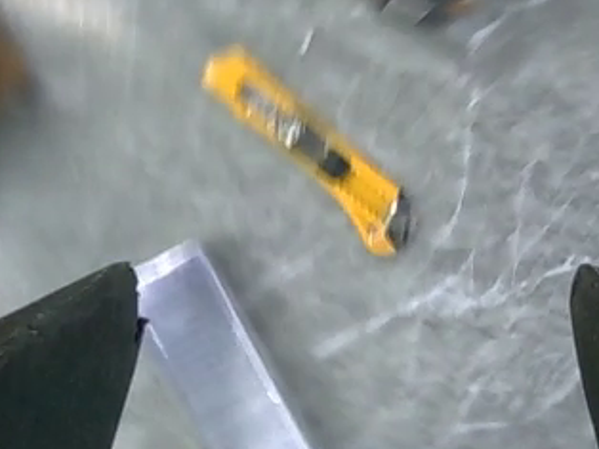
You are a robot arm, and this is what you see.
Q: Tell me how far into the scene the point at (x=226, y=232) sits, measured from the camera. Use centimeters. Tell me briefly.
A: 37.6 centimetres from the camera.
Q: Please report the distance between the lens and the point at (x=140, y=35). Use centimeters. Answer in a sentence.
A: I'd say 36.8 centimetres.
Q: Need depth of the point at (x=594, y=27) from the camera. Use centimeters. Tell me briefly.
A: Close to 38.2 centimetres.
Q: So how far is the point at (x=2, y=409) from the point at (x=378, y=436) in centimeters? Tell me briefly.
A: Around 31.0 centimetres, point to point.
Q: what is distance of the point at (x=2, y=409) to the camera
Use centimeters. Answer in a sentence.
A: The depth is 10.2 centimetres.
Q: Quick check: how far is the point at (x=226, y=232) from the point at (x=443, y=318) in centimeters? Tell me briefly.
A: Just about 12.0 centimetres.
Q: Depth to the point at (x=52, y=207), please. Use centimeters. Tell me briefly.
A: About 37.1 centimetres from the camera.
